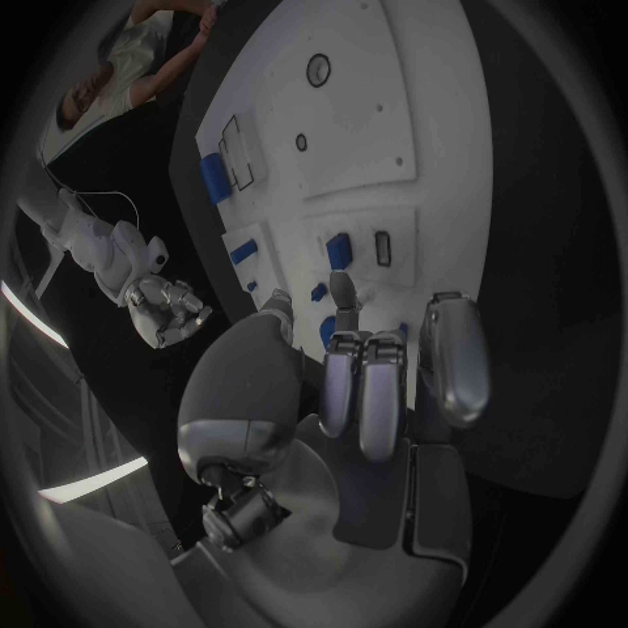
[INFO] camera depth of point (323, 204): 15 cm
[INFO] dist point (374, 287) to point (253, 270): 20 cm
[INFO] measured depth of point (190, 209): 41 cm
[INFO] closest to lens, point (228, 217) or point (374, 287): point (374, 287)
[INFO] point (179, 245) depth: 59 cm
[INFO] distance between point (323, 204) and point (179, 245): 74 cm
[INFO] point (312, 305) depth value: 25 cm
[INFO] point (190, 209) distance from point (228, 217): 28 cm
